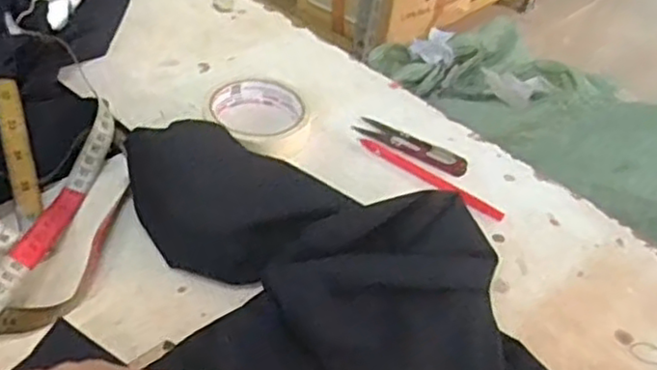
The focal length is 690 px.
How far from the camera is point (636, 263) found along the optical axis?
1.722 ft

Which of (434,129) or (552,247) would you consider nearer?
(552,247)

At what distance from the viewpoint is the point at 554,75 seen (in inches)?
28.98

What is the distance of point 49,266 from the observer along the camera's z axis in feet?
1.530

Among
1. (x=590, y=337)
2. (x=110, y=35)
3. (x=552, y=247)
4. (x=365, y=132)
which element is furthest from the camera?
(x=110, y=35)

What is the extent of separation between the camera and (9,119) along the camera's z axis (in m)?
0.507

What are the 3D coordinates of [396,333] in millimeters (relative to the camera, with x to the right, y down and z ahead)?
(42, 92, 429)

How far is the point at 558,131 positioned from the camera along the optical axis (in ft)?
2.280

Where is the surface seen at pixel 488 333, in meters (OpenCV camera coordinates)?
(0.101, 0.094, 0.440)

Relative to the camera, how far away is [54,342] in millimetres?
395

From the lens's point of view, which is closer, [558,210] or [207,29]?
[558,210]

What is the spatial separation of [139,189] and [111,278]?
6.7 centimetres

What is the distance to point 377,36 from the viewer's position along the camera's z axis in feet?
5.564

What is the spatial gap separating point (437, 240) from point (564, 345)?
4.28 inches

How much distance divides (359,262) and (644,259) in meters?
0.235

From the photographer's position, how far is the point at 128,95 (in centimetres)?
60.9

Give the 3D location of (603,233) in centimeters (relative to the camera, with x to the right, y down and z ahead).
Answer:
(21.5, 3.8, 54.4)

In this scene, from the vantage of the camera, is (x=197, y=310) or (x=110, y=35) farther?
(x=110, y=35)

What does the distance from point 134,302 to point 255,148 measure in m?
0.159

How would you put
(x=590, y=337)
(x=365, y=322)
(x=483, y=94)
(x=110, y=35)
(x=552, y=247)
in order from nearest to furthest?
(x=365, y=322) < (x=590, y=337) < (x=552, y=247) < (x=110, y=35) < (x=483, y=94)

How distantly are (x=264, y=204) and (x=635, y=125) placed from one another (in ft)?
1.343

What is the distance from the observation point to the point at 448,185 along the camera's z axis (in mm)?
559

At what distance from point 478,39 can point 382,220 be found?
43.3cm
